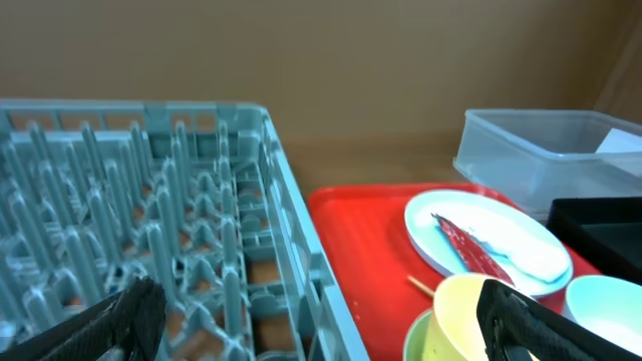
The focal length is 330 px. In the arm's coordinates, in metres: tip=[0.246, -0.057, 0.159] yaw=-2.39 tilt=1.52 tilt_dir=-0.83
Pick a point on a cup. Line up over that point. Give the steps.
Cup: pixel (456, 321)
Where the gripper would land: below the picture
Gap right in the picture ≈ 0.099 m
Gap up in the picture ≈ 0.073 m
Picture right, in the arm's axes = (cos(yaw), sin(yaw)) = (cos(-2.39), sin(-2.39)) = (-0.731, -0.683)
Picture up, in the arm's axes = (-sin(yaw), cos(yaw)) = (0.683, -0.731)
Move = gap right * picture right + gap up * picture up = 0.099 * (-0.731, -0.683) + 0.073 * (0.683, -0.731) = (-0.023, -0.121) m
New position = tip + move = (0.246, -0.057) + (-0.023, -0.121) = (0.223, -0.178) m
Length of the move = sqrt((-0.023)^2 + (-0.121)^2) = 0.123 m
Lined up before the move (within 0.02 m)? 0.123 >= 0.02, so no
